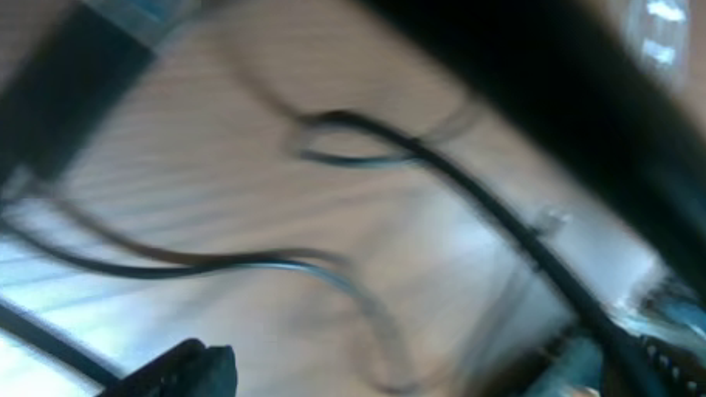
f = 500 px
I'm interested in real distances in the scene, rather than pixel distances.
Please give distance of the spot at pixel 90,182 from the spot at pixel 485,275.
Roughly 26.9 centimeters
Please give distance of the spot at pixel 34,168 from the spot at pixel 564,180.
Roughly 36.8 centimeters
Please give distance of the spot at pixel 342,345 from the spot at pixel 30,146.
Roughly 18.0 centimeters
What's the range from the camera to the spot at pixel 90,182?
Roughly 18.1 centimeters
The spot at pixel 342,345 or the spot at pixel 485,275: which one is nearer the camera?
The spot at pixel 342,345
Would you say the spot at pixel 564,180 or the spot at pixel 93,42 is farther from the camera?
The spot at pixel 564,180
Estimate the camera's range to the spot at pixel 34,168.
Roughly 17.0 centimeters
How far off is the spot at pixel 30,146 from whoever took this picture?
Roughly 16.7 centimeters
